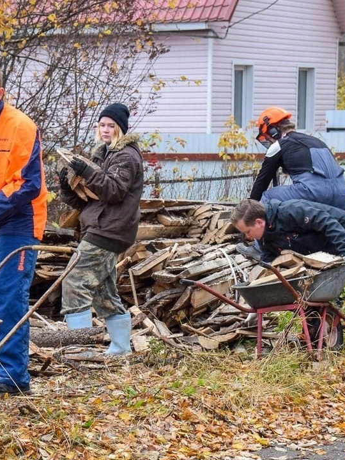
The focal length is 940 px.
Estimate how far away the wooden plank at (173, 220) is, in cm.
1037.5
